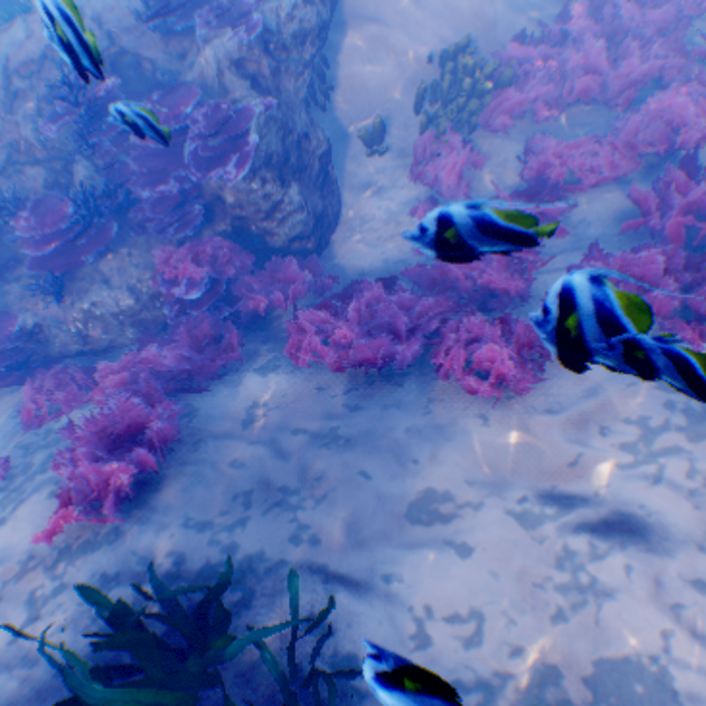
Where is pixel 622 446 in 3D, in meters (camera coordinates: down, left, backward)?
(0.80, -2.25, -5.36)

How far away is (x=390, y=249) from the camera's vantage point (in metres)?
8.74

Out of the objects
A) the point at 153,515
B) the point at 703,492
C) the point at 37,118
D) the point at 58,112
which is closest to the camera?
the point at 703,492

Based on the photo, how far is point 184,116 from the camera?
324 inches

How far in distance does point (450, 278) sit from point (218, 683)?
5.07 m

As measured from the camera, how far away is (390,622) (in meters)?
4.59

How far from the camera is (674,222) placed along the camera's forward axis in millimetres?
7142

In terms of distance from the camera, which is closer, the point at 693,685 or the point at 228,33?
the point at 693,685

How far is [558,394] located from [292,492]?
262 centimetres

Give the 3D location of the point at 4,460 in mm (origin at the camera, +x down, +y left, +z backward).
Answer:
(1216, 3948, -6655)

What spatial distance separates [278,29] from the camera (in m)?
8.82

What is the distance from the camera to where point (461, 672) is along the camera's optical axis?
14.2 ft

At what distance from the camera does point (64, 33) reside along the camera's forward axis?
3.60 meters

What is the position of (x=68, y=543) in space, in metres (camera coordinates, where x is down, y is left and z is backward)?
(1.77, 2.66, -5.49)

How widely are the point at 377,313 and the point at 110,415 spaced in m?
3.01

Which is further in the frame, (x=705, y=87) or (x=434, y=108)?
(x=434, y=108)

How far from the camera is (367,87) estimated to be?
33.8 ft

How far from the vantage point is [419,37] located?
1035cm

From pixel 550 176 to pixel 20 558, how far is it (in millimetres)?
7703

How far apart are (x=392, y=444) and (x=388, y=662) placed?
4.15m

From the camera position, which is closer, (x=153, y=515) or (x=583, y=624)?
(x=583, y=624)

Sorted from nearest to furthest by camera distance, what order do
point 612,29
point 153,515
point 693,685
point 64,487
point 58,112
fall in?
1. point 693,685
2. point 153,515
3. point 64,487
4. point 58,112
5. point 612,29

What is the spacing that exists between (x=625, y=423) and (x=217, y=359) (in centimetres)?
429
